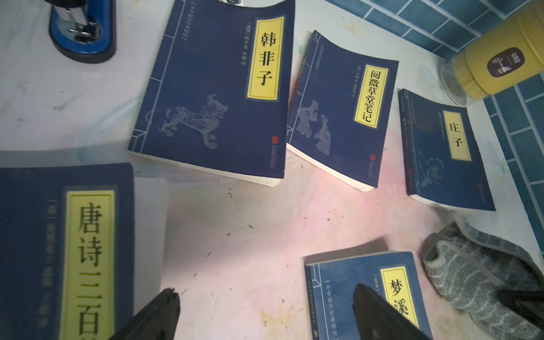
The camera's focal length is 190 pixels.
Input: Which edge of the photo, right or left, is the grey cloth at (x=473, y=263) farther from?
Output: left
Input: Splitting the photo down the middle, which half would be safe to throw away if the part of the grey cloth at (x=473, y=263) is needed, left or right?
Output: left
